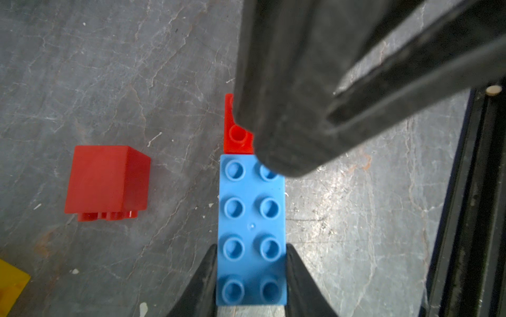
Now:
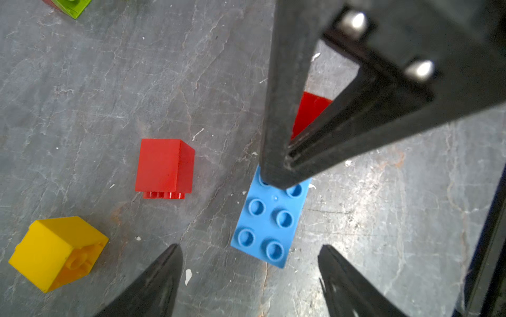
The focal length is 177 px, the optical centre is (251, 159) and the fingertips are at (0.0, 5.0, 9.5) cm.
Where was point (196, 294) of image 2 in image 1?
out of view
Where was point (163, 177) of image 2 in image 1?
[104, 192]
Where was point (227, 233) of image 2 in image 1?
[191, 254]
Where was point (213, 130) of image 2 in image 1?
[173, 134]
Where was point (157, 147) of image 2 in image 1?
[96, 156]
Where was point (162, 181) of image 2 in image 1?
[102, 197]
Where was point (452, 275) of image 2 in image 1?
[417, 273]
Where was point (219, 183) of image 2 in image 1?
[181, 195]
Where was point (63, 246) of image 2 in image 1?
out of view
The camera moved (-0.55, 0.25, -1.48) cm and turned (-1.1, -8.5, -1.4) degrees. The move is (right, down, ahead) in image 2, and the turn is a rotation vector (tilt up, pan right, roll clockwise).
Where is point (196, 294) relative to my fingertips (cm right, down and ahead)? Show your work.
Same point in image 1: out of view, so can't triangulate
Estimated depth ≈ 14.5 cm
Right of the camera ≈ -4.5 cm
Down from the camera ≈ 10.3 cm
From the fingertips = (right, down, depth) - fingertips = (-4.5, 10.3, 14.5) - (0.0, 5.0, 9.5) = (-4.5, 5.3, 5.0) cm
Between the fingers? no
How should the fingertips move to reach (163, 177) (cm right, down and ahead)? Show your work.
Same point in image 1: (104, 192)
Lens distortion: small
Without the rotation = (104, 192) rotated by (1.1, 8.5, 1.4) degrees = (143, 182)
Disparity in x = 143 - 163 = -20 px
Pixels from centre = 143 - 251 = -108 px
Depth = (focal length × move right - pixels from centre × move ahead) / disparity = (177 × (-0.55) - (-108) × (-1.48)) / (-20) = (-97.35 - 159.84) / (-20) = -257.19 / (-20) = 12.9 cm
Right of the camera = (x - centre x) × depth / focal length = (163 - 251) × 12.9 / 177 = -6.4 cm
Down from the camera = (y - centre y) × depth / focal length = (177 - 159) × 12.9 / 177 = 1.3 cm
From the fingertips = (right, down, depth) - fingertips = (-6.4, 1.3, 12.9) - (0.0, 5.0, 9.5) = (-6.4, -3.7, 3.4) cm
Between the fingers? no
